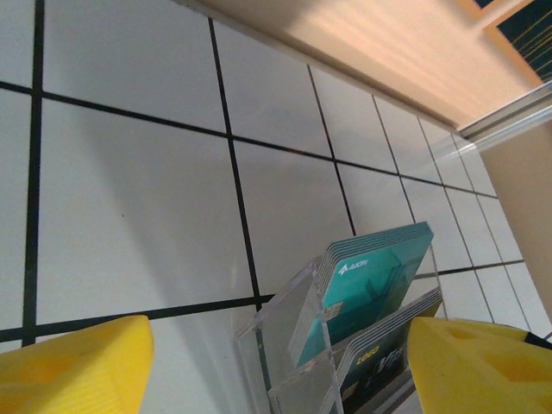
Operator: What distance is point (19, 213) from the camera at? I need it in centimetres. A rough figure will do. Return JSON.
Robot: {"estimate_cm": 13}
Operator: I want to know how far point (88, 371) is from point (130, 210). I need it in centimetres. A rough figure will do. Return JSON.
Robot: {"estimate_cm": 10}
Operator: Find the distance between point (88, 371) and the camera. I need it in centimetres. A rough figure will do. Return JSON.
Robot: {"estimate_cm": 6}
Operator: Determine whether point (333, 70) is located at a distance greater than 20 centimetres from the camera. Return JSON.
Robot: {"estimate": true}
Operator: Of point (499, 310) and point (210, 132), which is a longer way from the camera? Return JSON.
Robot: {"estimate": "point (499, 310)"}
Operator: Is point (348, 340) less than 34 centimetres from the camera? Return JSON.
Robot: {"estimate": true}
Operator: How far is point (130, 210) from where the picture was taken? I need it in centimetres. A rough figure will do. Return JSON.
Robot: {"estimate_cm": 16}
